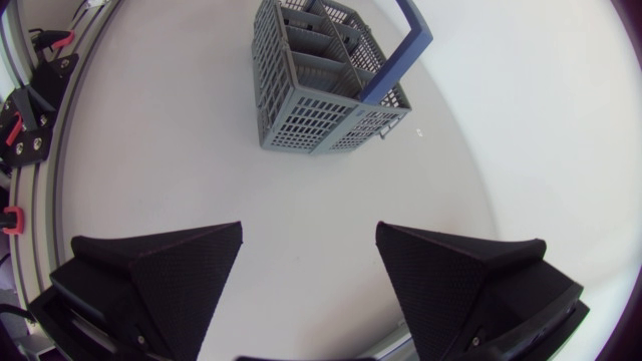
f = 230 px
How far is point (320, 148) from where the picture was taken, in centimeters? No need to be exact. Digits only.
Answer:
28
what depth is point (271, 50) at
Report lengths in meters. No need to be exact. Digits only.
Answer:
0.22
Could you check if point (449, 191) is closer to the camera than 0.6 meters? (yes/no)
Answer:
Yes
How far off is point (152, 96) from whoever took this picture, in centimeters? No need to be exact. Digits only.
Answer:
23
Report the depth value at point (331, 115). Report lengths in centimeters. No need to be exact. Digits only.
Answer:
22
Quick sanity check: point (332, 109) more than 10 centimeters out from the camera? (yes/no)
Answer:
Yes
